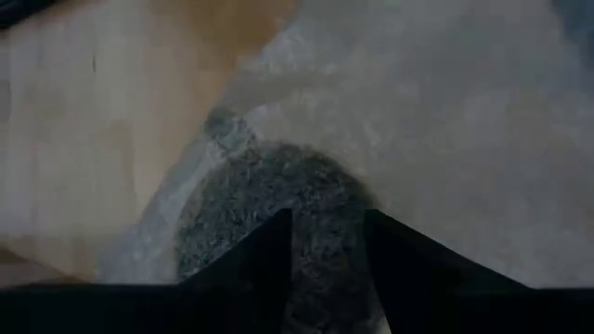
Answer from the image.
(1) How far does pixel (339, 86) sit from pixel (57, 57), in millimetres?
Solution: Approx. 353 millimetres
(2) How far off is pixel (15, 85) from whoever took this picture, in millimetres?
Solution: Approx. 375 millimetres
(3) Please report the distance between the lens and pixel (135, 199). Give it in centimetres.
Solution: Approx. 29.1 centimetres
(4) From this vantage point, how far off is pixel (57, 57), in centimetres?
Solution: Approx. 36.2 centimetres
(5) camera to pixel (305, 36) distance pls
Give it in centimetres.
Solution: Approx. 27.2 centimetres
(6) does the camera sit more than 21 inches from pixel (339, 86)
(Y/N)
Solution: N
